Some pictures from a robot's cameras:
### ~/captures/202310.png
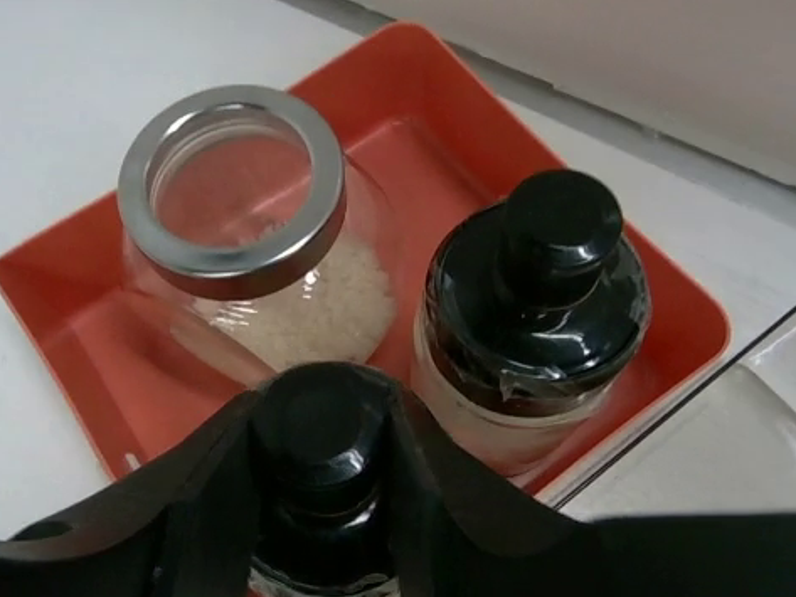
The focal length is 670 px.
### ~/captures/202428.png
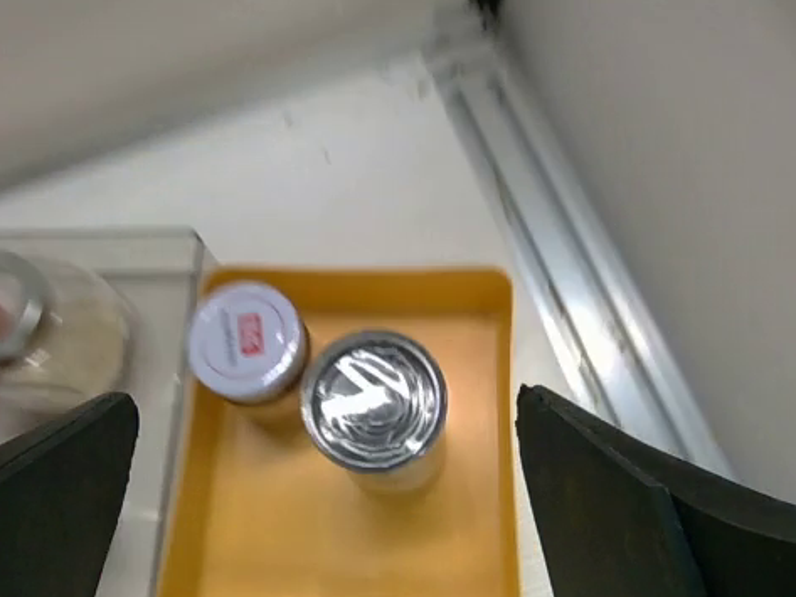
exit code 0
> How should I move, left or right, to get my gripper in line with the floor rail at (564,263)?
Should be right.
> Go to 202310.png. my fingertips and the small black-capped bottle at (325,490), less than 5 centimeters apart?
yes
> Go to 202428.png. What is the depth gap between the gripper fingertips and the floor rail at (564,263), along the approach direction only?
22.7 centimeters more.
